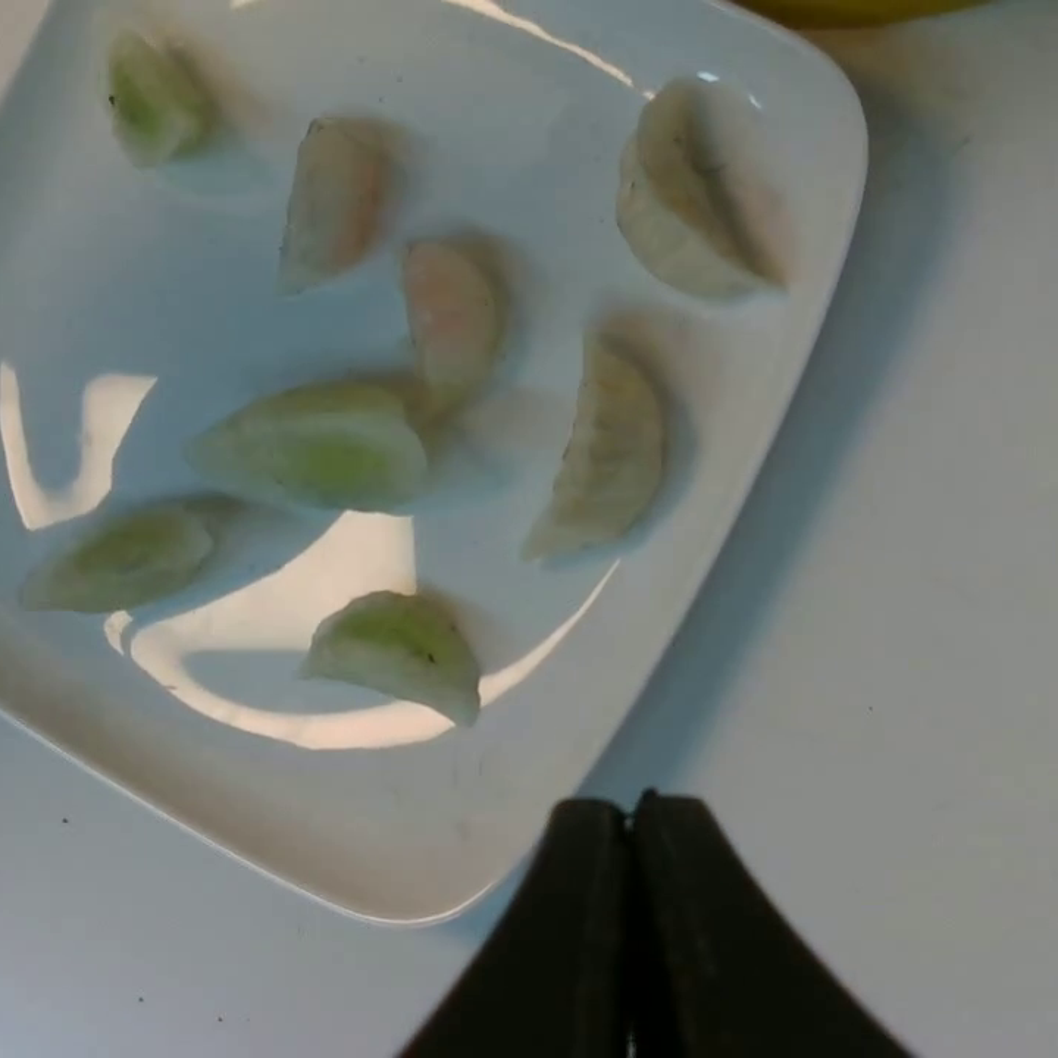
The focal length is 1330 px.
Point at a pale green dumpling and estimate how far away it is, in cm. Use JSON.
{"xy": [388, 648], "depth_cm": 32.0}
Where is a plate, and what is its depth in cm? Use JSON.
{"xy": [88, 328], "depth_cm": 36.9}
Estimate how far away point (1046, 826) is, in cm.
29.4
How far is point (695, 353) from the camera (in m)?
0.32
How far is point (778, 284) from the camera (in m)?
0.31
